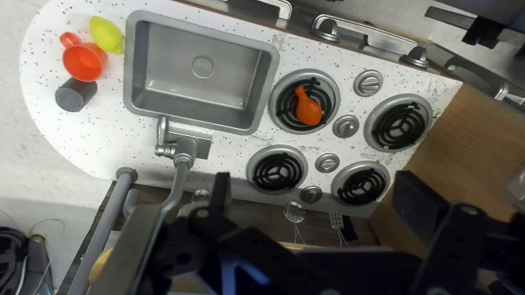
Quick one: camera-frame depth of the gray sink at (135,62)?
Approx. 19.9 in
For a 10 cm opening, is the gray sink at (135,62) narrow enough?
No
